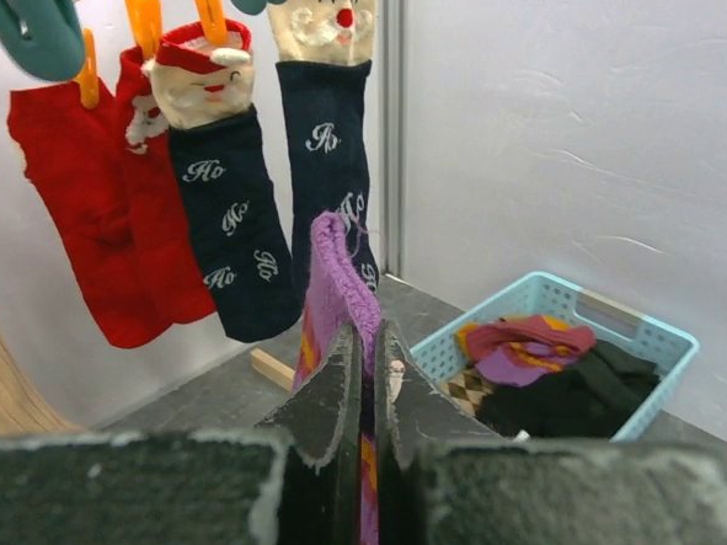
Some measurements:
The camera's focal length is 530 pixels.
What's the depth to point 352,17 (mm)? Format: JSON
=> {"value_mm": 257}
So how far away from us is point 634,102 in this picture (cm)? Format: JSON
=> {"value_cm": 52.9}
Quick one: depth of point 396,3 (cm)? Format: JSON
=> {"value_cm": 68.8}
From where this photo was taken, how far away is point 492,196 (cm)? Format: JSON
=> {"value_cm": 69.9}
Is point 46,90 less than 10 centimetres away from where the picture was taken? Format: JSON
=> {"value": false}
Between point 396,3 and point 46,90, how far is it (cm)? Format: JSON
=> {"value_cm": 46.8}
